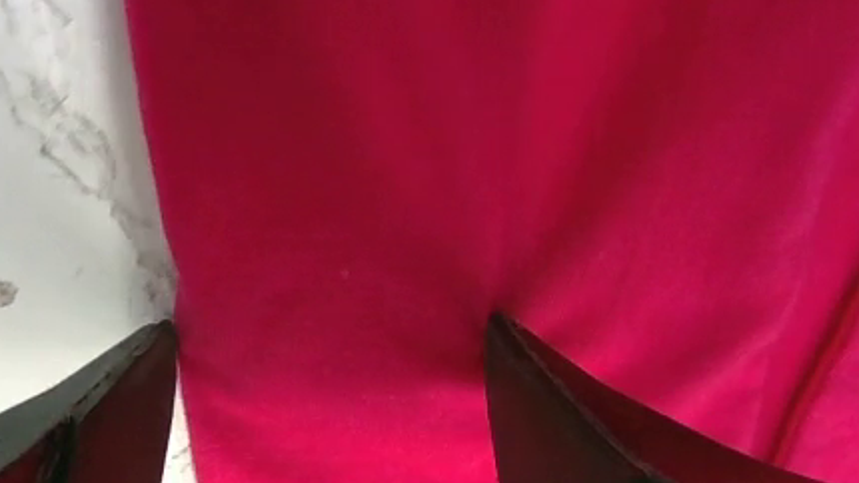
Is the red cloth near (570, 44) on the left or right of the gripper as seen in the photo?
Easy: right.
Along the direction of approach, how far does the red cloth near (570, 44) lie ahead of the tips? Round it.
That'd be 2 centimetres.
